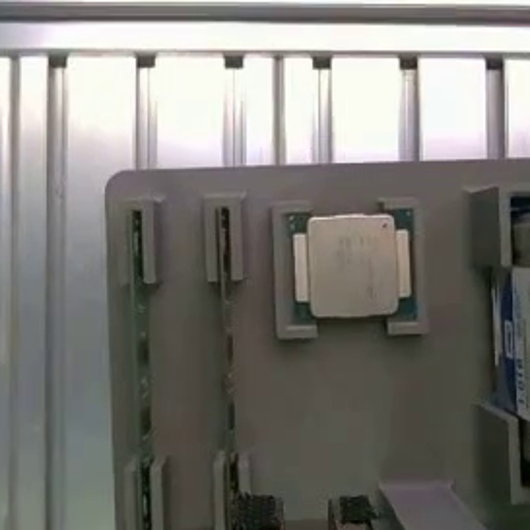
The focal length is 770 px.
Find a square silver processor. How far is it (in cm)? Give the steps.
Position in the image: (354, 249)
Edges: (353, 216), (353, 317)
Size in pixels = 317 − 216 = 101 px
True size ≈ 4.3 cm
Distance = focal length × true size ÷ size in pixels = 770 × 4.3 ÷ 101 = 32.8 cm
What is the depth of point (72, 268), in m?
0.340
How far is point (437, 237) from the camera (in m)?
0.339
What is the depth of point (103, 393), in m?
0.337
